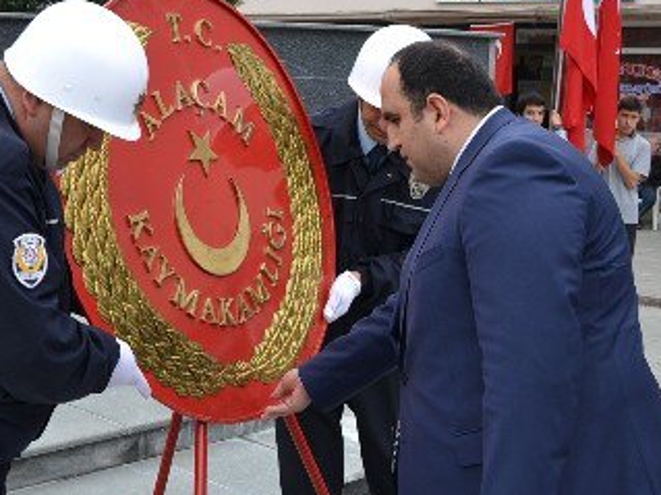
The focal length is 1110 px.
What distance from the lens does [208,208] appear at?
2.80 metres

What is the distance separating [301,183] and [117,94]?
1126mm

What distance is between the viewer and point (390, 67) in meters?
2.30

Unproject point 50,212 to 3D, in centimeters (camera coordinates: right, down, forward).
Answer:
(-55, -7, 217)

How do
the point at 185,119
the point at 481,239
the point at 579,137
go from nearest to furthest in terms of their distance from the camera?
the point at 481,239, the point at 185,119, the point at 579,137

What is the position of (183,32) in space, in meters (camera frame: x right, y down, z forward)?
(-0.36, -0.53, 2.74)

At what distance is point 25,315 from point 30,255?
0.11m

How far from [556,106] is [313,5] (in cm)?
1057

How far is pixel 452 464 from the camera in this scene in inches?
85.1

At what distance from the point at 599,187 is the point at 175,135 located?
104cm

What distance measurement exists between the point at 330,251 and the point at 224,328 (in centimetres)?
56

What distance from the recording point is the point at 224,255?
2.86 m

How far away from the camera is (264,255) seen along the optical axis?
3024 millimetres

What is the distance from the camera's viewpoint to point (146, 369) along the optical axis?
2568 mm

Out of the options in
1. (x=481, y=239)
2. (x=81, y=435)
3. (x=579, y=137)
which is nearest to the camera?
(x=481, y=239)

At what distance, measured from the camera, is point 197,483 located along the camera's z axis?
2.81 metres

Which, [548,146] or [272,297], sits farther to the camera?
[272,297]

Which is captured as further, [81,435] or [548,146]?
[81,435]

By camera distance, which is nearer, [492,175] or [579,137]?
[492,175]

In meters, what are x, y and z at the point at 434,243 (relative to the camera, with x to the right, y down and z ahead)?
(0.20, -0.01, 2.21)

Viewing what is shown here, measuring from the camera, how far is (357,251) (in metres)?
3.61

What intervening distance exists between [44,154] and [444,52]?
819 mm

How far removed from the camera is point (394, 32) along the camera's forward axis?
3327 millimetres
